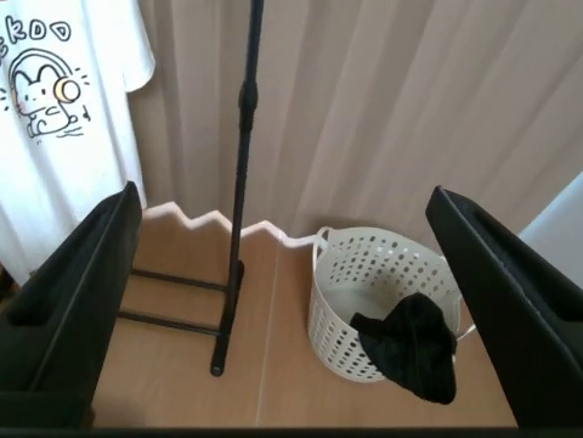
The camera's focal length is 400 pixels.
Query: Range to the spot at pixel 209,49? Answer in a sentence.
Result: The camera sees the spot at pixel 209,49 at a depth of 103 centimeters.
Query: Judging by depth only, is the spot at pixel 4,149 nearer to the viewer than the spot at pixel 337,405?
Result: yep
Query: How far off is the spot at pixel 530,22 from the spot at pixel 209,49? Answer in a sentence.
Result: From the spot at pixel 209,49 to the spot at pixel 530,22 it is 75 centimeters.
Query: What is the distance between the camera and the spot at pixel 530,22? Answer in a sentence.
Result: The camera depth at the spot at pixel 530,22 is 91 centimeters.
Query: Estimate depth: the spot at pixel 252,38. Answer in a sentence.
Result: From the viewpoint of this photo, the spot at pixel 252,38 is 61 centimeters away.
